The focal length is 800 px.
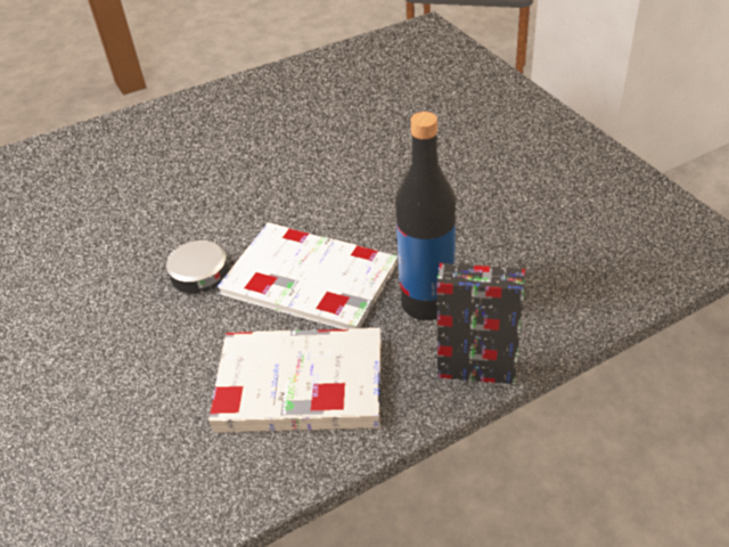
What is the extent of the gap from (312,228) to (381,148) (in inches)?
9.11

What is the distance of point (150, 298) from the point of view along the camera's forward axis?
45.78 inches

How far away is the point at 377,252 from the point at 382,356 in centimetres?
18.7

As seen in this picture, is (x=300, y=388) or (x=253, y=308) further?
(x=253, y=308)

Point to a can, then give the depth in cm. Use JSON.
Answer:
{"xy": [197, 267], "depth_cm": 115.1}

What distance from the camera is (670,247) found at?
3.814ft

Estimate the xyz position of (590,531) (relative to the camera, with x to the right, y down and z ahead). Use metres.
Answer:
(0.497, 0.568, 1.728)

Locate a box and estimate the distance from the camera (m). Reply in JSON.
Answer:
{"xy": [478, 321], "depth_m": 0.933}

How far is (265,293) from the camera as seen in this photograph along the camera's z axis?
1.133 meters

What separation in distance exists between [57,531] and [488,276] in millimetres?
559

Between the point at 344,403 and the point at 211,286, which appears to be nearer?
the point at 344,403

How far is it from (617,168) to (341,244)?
48.9 cm

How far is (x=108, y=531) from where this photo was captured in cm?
90.2

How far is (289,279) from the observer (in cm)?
114.9

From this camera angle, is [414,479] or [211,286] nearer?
[211,286]

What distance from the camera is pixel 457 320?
0.938 metres

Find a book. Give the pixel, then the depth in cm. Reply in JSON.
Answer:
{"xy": [310, 276], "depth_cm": 115.1}

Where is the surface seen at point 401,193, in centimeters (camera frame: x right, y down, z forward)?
(4.5, -9.8, 97.5)

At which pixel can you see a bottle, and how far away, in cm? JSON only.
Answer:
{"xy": [424, 222], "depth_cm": 97.0}

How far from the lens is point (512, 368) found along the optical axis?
982 mm

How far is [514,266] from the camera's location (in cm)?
115.8
